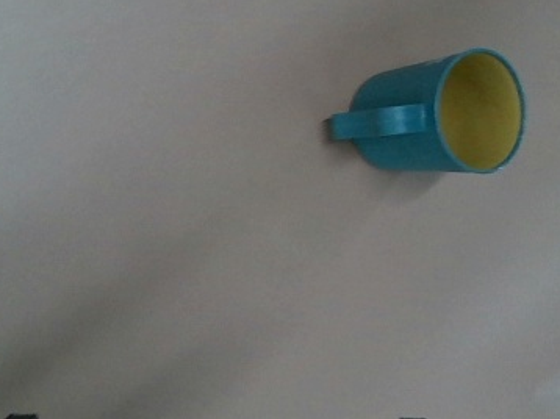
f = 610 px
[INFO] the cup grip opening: 69 millimetres
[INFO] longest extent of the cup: 117 millimetres
